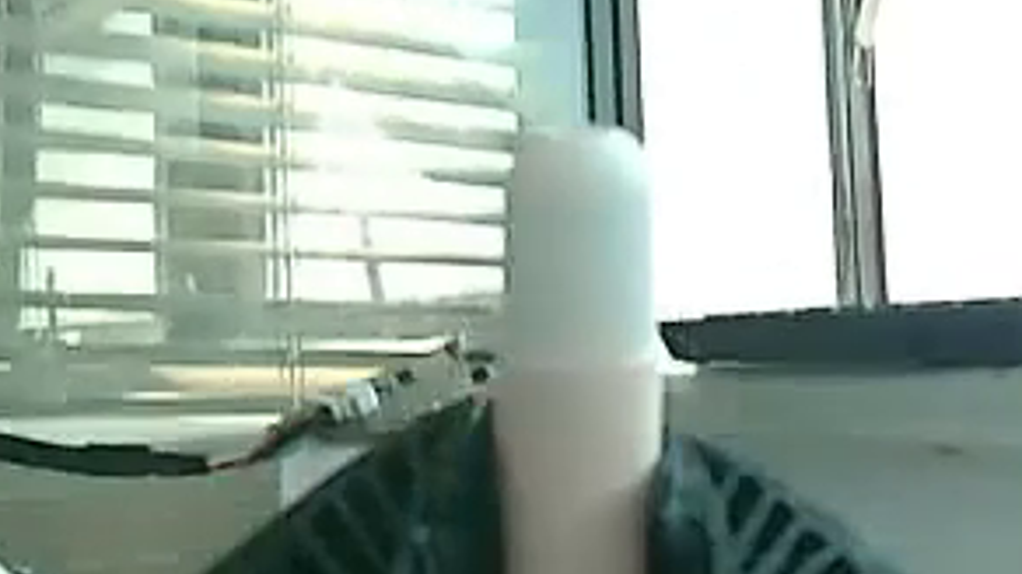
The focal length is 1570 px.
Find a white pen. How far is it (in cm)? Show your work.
Location: (575, 299)
Edge pixels: (504, 558), (644, 562)
Size in the image = sqrt((644 - 504)^2 + (562 - 558)^2) = 140 px
Real size: about 1.1 cm
Depth = focal length * real size / size in the image = 1570 * 1.1 / 140 = 12.3 cm
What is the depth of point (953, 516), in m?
0.684
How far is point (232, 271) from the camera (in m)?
0.740
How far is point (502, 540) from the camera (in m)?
0.125
